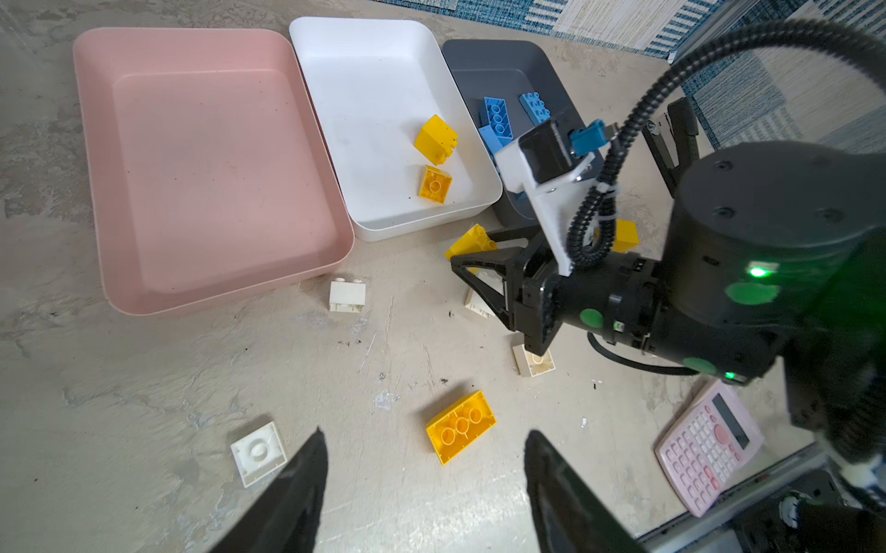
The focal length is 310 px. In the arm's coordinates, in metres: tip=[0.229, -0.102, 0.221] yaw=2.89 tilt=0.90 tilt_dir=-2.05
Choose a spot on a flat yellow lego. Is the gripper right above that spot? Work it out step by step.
Flat yellow lego: pixel (460, 427)
Going straight down, the gripper lands at: (356, 420)
Offset right in the image ≈ 0.093 m
Offset up in the image ≈ -0.006 m
Image right, in the arm's axes = (cos(yaw), sin(yaw)) = (cos(2.89), sin(2.89)) = (-0.969, 0.249)
Image up, in the arm's axes = (-sin(yaw), cos(yaw)) = (-0.249, -0.969)
Move = offset right × image right + offset up × image up = 0.093 × (-0.969, 0.249) + (-0.006) × (-0.249, -0.969) = (-0.089, 0.029) m
Target = tip + move = (0.229, -0.102) + (-0.089, 0.029) = (0.140, -0.073) m
Length of the move = √((-0.089)² + 0.029²) = 0.094 m
Lined up (within 0.02 m)? 0.094 ≥ 0.02, so no
